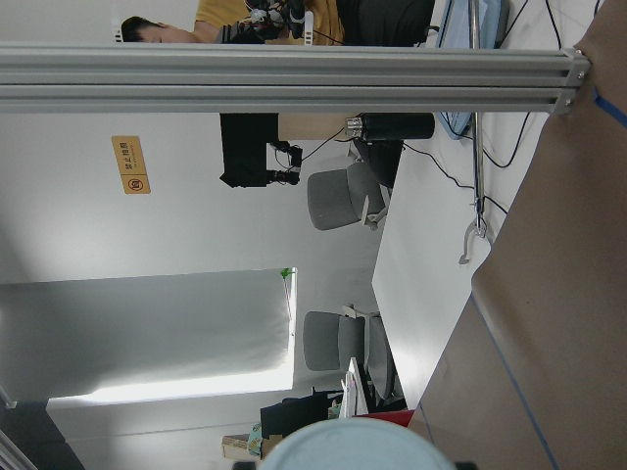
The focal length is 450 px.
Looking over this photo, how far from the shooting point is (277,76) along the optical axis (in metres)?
0.45

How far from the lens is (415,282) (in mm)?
1341

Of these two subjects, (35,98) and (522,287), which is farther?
(522,287)

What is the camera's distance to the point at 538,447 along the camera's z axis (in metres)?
0.63

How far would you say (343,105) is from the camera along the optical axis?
481mm

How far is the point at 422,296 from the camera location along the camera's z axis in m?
1.29

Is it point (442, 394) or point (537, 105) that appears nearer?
point (537, 105)

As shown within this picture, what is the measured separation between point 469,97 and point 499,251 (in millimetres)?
294

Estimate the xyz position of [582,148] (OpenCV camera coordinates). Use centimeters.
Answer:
(30.6, -9.7, 51.6)

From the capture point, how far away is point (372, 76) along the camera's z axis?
0.47 m

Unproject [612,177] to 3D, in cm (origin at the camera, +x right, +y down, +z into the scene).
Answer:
(31.5, -5.9, 47.7)

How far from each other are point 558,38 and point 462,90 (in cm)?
33.2

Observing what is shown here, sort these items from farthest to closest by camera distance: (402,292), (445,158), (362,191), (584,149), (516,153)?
(362,191) → (402,292) → (445,158) → (516,153) → (584,149)

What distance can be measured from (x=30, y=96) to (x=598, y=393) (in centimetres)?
67.7

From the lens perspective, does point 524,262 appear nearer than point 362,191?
Yes

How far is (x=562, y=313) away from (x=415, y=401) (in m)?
0.91

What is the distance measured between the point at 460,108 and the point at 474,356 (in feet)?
1.56

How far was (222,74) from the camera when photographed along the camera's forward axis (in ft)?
1.45

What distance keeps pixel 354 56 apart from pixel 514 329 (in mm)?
465

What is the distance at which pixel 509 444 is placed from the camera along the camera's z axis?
69.8 centimetres

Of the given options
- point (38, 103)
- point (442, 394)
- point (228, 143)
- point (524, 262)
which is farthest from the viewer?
point (228, 143)

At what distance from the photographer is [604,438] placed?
0.50m

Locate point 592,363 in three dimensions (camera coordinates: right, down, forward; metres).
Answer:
(0.319, 0.150, 0.519)
